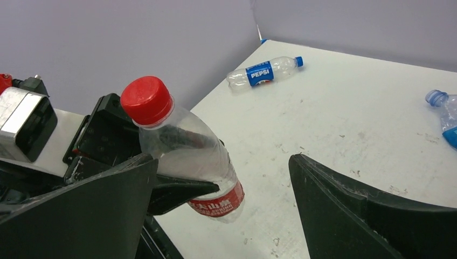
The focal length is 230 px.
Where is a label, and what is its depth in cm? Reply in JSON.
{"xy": [259, 73], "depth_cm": 70.0}
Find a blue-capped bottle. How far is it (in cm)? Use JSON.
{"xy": [442, 101], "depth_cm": 46.8}
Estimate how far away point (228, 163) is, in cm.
23.1
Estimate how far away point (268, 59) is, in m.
0.817
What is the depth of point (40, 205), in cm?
6.2
